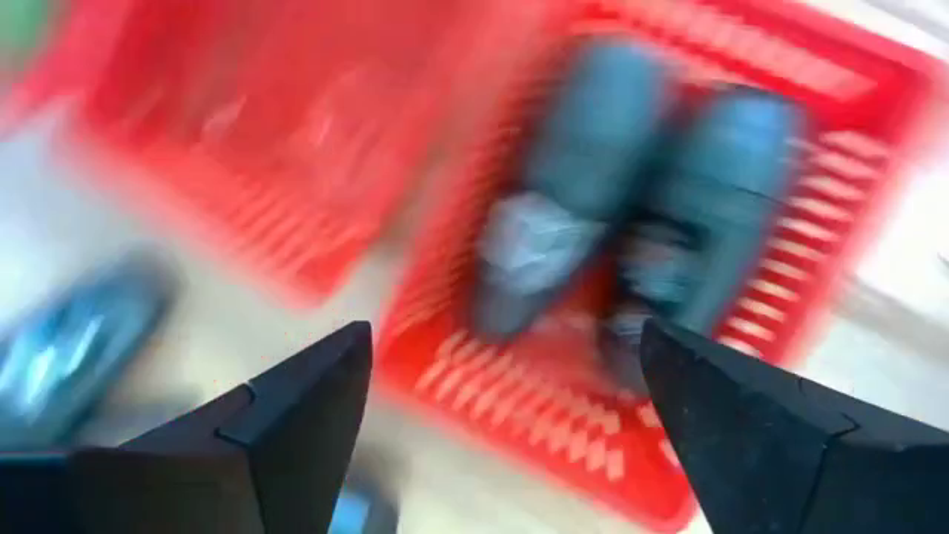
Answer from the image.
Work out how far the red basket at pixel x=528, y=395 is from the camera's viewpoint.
7.1 in

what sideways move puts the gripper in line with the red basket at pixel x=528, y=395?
0.4 in right

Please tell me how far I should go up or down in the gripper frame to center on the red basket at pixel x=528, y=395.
2.1 in down

